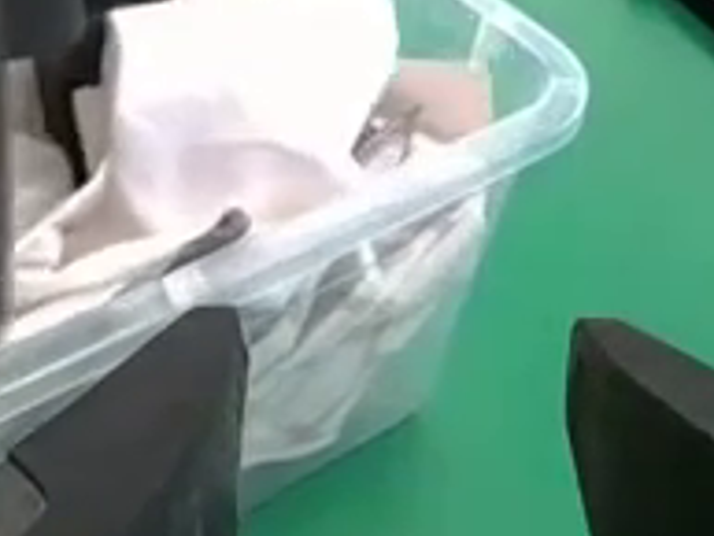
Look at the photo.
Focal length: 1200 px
How far is pixel (283,208) from where the picture was taken? [cm] Roughly is fine. Return JSON.

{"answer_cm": 29}

distance camera pixel (460,330)
[cm] Roughly is fine. Return JSON.

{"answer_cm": 47}

Which is the far one, pixel (297,146) or pixel (175,397)? Return JSON.

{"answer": "pixel (297,146)"}

